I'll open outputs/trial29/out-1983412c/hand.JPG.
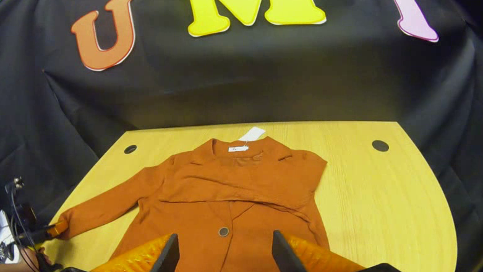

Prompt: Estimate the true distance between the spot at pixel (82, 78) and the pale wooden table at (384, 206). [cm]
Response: About 103.8 cm.

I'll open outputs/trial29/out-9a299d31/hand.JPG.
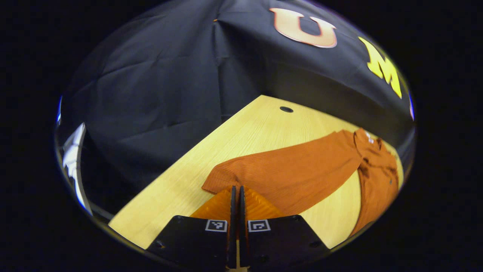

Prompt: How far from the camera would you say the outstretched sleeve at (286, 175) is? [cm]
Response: About 17.1 cm.

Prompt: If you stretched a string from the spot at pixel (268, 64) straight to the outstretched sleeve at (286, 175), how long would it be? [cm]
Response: About 48.0 cm.

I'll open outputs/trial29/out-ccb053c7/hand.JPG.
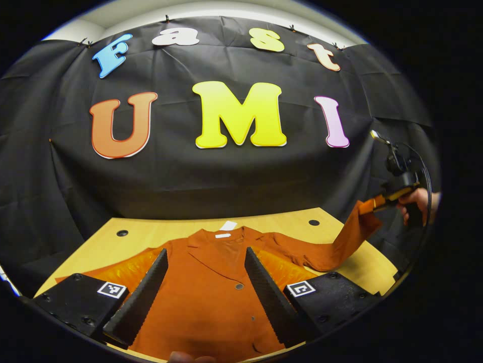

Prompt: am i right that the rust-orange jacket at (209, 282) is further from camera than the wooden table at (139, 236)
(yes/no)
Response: No.

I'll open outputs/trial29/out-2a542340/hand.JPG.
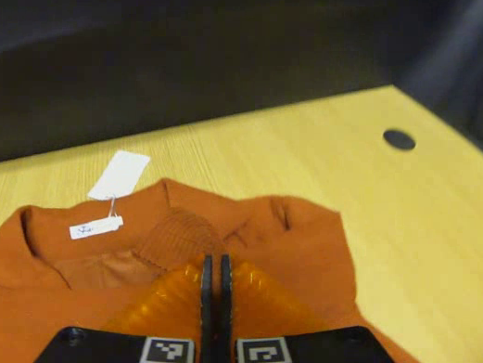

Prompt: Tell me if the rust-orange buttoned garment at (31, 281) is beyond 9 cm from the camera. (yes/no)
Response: Yes.

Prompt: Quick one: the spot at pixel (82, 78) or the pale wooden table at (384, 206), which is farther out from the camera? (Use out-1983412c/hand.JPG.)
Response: The spot at pixel (82, 78).

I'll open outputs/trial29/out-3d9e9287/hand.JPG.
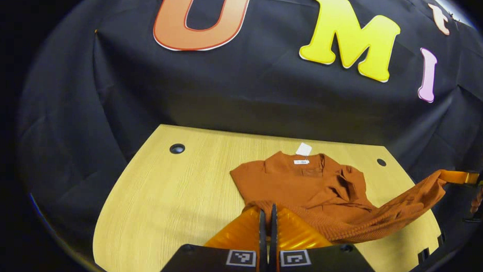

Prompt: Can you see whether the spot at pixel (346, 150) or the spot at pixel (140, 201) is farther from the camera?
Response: The spot at pixel (346, 150).

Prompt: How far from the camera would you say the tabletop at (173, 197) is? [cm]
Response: About 37.9 cm.

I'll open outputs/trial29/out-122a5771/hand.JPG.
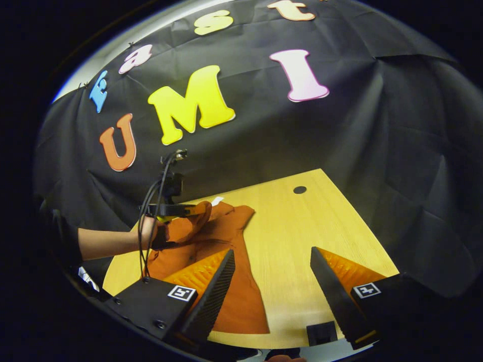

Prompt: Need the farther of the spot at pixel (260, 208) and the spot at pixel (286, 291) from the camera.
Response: The spot at pixel (260, 208).

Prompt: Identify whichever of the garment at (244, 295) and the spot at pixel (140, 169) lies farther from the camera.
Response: The spot at pixel (140, 169).

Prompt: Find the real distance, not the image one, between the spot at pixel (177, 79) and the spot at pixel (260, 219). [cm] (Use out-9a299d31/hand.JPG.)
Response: About 52.9 cm.

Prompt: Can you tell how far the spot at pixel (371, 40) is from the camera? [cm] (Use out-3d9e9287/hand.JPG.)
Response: About 34.1 cm.

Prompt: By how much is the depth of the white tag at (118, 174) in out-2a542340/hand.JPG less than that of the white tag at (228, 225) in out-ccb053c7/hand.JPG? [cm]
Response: 31.3 cm.

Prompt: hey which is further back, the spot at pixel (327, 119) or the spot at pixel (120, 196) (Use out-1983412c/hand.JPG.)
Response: The spot at pixel (327, 119).

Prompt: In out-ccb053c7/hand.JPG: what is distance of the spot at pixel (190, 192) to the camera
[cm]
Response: About 59.1 cm.

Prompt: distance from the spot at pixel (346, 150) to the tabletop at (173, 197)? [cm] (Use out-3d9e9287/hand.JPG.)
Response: About 67.1 cm.

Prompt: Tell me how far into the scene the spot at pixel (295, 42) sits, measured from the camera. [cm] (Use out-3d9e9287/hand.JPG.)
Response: About 40.4 cm.

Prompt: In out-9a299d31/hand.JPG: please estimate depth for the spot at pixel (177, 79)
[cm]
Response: About 38.2 cm.

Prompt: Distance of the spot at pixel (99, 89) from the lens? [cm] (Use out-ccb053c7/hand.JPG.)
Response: About 38.4 cm.

